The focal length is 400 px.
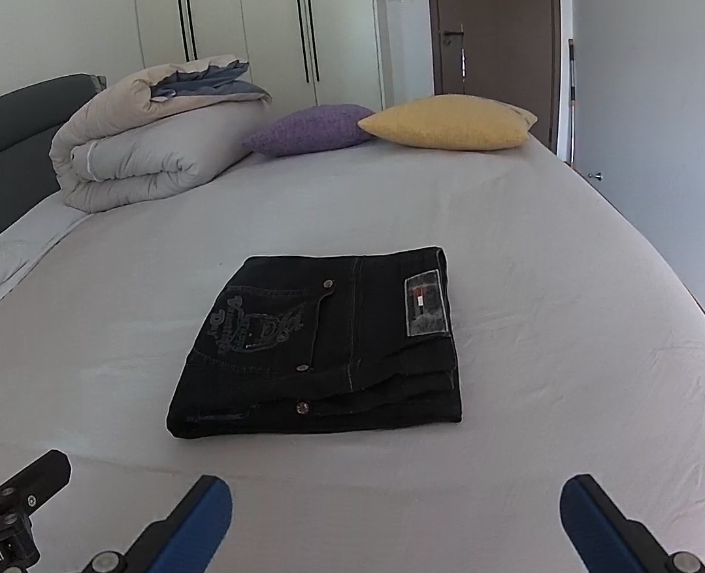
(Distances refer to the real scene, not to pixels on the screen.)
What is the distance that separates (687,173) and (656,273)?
1522 millimetres

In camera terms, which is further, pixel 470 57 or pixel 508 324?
pixel 470 57

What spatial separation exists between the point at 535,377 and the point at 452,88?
3360 millimetres

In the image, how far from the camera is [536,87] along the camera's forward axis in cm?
299.2

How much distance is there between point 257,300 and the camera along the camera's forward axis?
0.489m

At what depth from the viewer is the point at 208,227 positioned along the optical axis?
86.6 cm

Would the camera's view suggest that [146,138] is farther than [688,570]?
Yes

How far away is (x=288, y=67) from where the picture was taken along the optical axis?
2634mm

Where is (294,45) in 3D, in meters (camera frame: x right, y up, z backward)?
(-0.458, 1.764, -2.546)

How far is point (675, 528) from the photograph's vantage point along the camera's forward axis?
0.180 meters

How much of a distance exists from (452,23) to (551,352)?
3.396 metres

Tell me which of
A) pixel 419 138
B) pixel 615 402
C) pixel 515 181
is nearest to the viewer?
pixel 615 402

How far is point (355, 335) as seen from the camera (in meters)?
0.407

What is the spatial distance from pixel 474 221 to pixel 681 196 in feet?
5.174

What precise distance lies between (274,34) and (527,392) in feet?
9.897

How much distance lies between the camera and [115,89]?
1.080m

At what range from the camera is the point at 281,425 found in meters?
0.337

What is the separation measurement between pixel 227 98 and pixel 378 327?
1360mm

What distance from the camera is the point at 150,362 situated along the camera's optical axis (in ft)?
1.567

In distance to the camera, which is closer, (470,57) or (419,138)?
(419,138)

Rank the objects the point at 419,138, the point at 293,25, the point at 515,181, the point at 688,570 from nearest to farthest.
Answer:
the point at 688,570 → the point at 515,181 → the point at 419,138 → the point at 293,25

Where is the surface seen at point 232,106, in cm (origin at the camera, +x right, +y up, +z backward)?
(-46.9, 70.9, -141.9)

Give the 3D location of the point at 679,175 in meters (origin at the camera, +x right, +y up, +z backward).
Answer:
(1.519, 0.631, -1.435)
